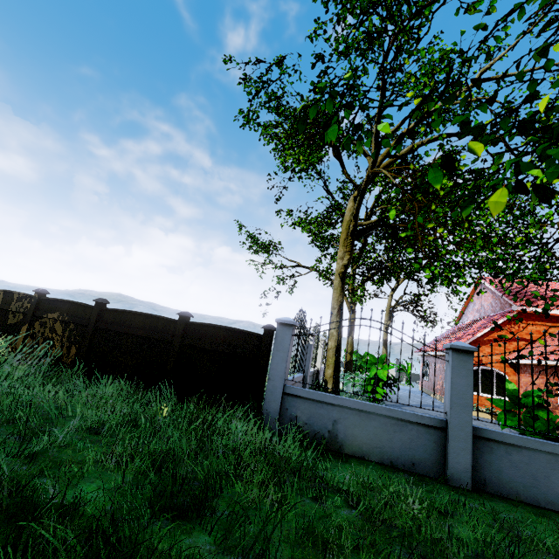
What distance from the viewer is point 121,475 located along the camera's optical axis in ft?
10.5

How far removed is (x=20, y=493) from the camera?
2387mm

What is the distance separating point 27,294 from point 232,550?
9214mm

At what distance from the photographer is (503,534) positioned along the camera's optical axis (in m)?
3.09

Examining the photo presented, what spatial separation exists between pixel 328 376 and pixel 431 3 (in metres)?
10.3

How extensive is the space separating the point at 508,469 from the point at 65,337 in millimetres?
9991

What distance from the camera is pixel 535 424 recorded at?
541cm

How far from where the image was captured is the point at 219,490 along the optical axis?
3.25 m

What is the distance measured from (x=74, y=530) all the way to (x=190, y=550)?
92cm

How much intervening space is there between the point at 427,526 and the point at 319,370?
29.0 feet

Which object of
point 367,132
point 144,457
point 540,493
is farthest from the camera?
point 540,493

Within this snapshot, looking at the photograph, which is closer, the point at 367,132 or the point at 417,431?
the point at 367,132

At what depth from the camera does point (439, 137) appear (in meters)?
6.85

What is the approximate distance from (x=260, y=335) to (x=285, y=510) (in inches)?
131

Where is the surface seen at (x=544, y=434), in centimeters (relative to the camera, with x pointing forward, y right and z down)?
(455, 432, 253)

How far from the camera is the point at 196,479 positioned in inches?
133

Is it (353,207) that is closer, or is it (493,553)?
(493,553)

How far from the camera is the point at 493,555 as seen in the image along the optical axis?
112 inches

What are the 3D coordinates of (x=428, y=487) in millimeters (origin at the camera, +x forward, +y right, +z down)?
(4297, 2289, 3203)

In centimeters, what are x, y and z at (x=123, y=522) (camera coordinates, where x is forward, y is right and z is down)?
(248, -138, 216)

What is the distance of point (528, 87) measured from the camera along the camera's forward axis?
131cm

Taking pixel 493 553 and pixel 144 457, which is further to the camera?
pixel 144 457

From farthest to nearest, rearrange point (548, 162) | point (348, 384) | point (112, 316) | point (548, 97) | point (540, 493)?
1. point (348, 384)
2. point (112, 316)
3. point (540, 493)
4. point (548, 162)
5. point (548, 97)
